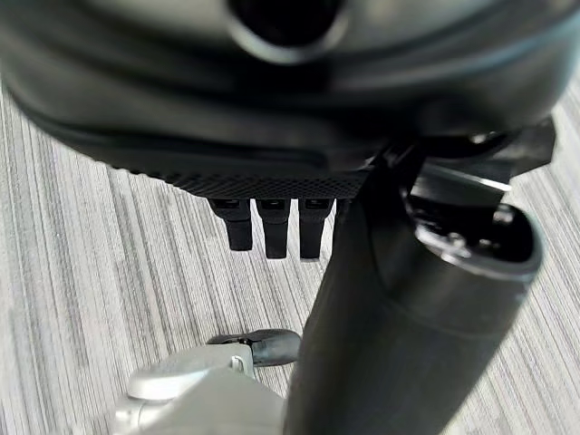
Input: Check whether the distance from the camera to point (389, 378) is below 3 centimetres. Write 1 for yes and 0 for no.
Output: 0
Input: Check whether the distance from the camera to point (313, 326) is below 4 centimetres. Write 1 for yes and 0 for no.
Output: 0
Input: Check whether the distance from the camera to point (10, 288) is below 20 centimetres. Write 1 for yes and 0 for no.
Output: 0
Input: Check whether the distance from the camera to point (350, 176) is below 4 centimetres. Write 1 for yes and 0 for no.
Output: 0
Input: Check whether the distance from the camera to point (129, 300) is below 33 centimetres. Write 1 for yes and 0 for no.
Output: 0
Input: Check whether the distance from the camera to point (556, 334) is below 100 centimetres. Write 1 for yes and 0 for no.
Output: 1
